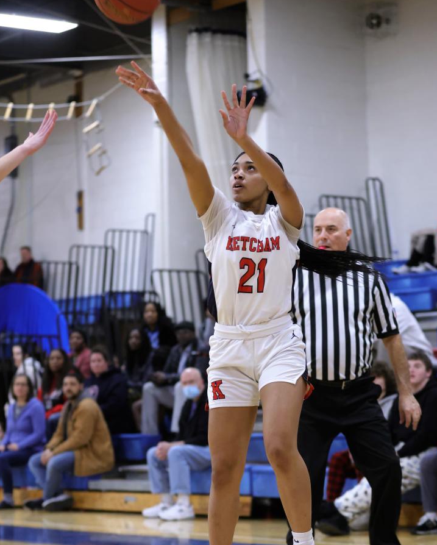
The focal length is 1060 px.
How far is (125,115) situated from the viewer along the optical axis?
1602 centimetres

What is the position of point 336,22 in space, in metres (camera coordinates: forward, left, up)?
(13.48, -1.50, 3.16)

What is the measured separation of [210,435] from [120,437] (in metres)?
6.98

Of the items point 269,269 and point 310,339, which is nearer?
point 269,269

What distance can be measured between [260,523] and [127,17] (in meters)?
5.19

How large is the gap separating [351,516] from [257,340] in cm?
393

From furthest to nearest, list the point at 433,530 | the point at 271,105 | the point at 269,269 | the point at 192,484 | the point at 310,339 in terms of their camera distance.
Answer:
1. the point at 271,105
2. the point at 192,484
3. the point at 433,530
4. the point at 310,339
5. the point at 269,269

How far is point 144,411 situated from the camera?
34.6 ft

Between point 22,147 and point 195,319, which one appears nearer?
point 22,147

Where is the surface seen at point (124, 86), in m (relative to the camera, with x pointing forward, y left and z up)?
(15.75, 1.39, 2.74)

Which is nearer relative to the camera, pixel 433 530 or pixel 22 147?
pixel 22 147

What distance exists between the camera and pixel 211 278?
4.00 metres

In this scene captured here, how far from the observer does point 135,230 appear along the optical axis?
15.4 meters

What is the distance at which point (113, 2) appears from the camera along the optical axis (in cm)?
411

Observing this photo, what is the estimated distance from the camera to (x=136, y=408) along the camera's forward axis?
11.0m

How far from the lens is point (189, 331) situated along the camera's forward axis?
10850 millimetres

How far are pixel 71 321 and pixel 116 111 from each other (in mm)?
3358

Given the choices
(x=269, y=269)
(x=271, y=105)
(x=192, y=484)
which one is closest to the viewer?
(x=269, y=269)

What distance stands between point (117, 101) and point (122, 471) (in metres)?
7.23

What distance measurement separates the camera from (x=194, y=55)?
13388 mm

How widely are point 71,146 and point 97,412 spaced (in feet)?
25.0

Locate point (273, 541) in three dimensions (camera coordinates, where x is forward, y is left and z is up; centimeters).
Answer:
(721, -38, -184)

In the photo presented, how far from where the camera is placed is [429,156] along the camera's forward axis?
42.8 feet
